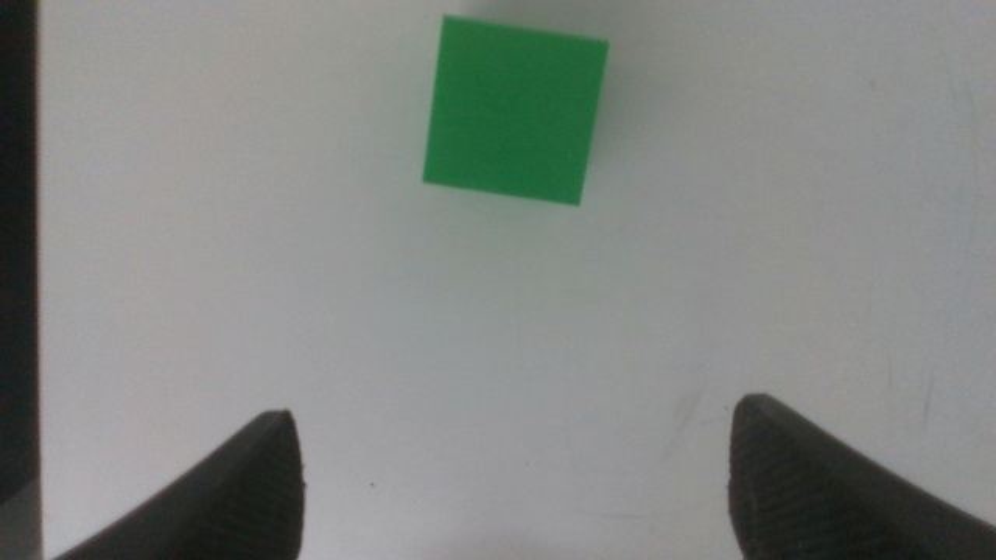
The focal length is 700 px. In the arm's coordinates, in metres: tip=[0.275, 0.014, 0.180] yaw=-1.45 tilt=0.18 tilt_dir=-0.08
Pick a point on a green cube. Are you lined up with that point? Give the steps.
Green cube: at (517, 75)
Going straight down, the gripper lands at: (495, 284)
Offset right in the picture ≈ 0.008 m
Offset up in the picture ≈ 0.073 m
Picture right, in the arm's axes = (cos(yaw), sin(yaw)) = (cos(-1.45), sin(-1.45)) = (0.121, -0.993)
Picture up, in the arm's axes = (-sin(yaw), cos(yaw)) = (0.993, 0.121)
Move = offset right * picture right + offset up * picture up = 0.008 * (0.121, -0.993) + 0.073 * (0.993, 0.121) = (0.073, 0.001) m
Target = tip + move = (0.275, 0.014) + (0.073, 0.001) = (0.348, 0.015) m
Length of the move = sqrt(0.073^2 + 0.001^2) = 0.073 m
Lined up (within 0.02 m)? 0.073 >= 0.02, so no
